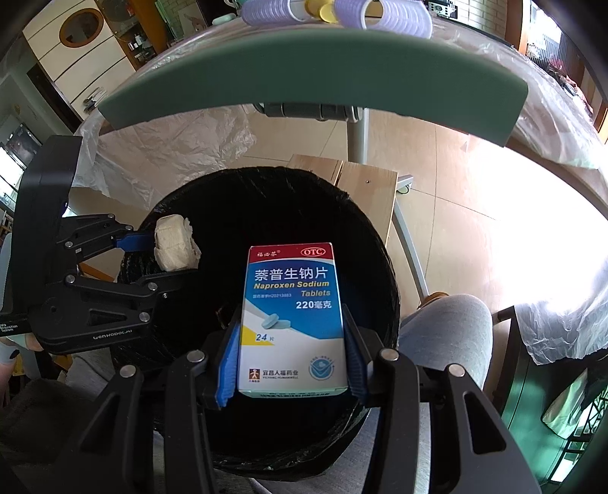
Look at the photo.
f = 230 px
Depth-wise, how much farther is pixel (330, 214) than pixel (209, 386), in mm? Answer in a sentence.
The range offset of pixel (330, 214) beyond pixel (209, 386) is 108 mm.
Between pixel (385, 251) and pixel (163, 360), which is further from where the shot was taken? Answer in a sentence.
Of pixel (163, 360) and pixel (385, 251), the one sitting further away is pixel (163, 360).
How far is pixel (331, 372) from where the picture was taken, in mm? Answer in a sentence.
The estimated depth of pixel (331, 372) from the camera is 84 mm.
